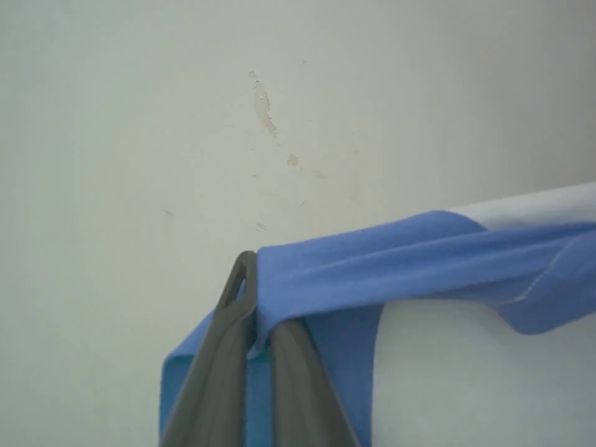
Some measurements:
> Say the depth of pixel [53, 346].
0.328 m
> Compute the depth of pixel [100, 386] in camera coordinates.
0.349 m
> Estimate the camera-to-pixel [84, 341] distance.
0.336 m
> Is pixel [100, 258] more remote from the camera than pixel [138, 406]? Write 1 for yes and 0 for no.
0
